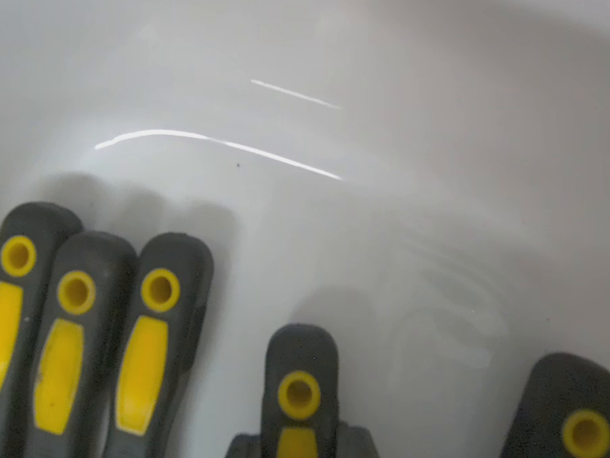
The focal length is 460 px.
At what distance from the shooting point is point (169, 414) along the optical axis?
0.100m

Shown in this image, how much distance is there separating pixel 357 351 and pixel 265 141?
5.0cm

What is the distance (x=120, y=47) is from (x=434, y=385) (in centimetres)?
10.0

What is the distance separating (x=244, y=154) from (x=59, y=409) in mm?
66

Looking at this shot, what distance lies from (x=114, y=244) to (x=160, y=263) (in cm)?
1.2

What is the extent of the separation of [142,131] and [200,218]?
0.023m

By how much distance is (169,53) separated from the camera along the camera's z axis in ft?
0.320

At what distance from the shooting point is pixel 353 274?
0.108 m

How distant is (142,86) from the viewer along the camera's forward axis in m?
0.098

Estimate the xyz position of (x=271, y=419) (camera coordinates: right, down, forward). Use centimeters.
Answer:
(-0.7, 3.4, 9.3)

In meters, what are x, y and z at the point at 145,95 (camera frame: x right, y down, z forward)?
(-0.036, -0.029, 0.099)

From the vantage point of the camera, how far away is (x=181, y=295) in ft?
0.324

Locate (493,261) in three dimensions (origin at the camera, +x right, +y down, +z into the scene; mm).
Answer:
(42, 6, 109)

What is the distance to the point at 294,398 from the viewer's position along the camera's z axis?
9.4 cm

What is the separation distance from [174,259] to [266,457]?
41 mm

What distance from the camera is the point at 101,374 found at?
0.101 m

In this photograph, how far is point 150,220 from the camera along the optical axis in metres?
0.105

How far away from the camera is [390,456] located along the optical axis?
0.354 feet
